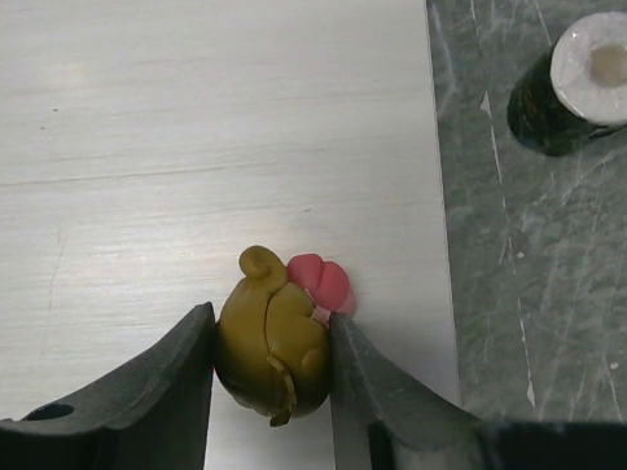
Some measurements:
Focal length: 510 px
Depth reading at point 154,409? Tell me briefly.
Relative to the camera, point 154,409 sits at a depth of 0.078 metres.
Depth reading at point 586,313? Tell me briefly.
Looking through the camera, point 586,313 is about 0.517 metres away.
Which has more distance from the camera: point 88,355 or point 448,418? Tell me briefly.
In this photo, of point 448,418 and point 88,355, the more distant one is point 88,355.
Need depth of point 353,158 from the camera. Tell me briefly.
In this image, the depth of point 353,158 is roughly 0.186 metres.
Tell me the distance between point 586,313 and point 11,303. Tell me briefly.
Between point 586,313 and point 11,303, the distance is 0.516 metres.
